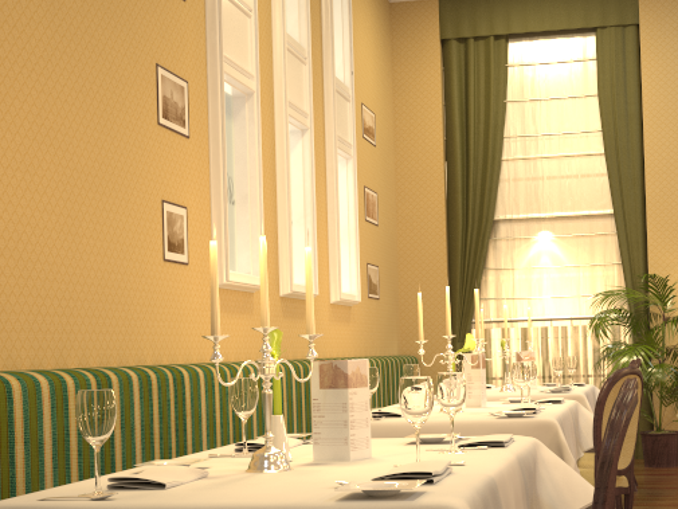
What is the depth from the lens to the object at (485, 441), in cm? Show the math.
Opposite edges: (457, 443), (513, 440)
Actual size parallel to the image plane ≈ 17.3 cm
Apparent size = √((513 − 457)² + (443 − 440)²) = 56 px
Focal length ≈ 1190 px
Depth = focal length × actual size ÷ apparent size = 1190 × 17.3 ÷ 56 = 367.6 cm
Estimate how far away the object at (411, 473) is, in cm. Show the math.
Opposite edges: (370, 479), (451, 469)
Actual size parallel to the image plane ≈ 18.6 cm
Apparent size = √((451 − 370)² + (479 − 469)²) = 82 px
Depth = focal length × actual size ÷ apparent size = 1190 × 18.6 ÷ 82 = 269.9 cm
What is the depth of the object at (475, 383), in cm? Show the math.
Opposite edges: (474, 352), (477, 408)
Actual size parallel to the image plane ≈ 28.5 cm
Apparent size = √((477 − 474)² + (408 − 352)²) = 56 px
Depth = focal length × actual size ÷ apparent size = 1190 × 28.5 ÷ 56 = 605.6 cm
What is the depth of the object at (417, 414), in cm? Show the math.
Opposite edges: (421, 375), (416, 463)
Actual size parallel to the image plane ≈ 21.5 cm
Apparent size = √((421 − 416)² + (463 − 375)²) = 88 px
Depth = focal length × actual size ÷ apparent size = 1190 × 21.5 ÷ 88 = 290.7 cm
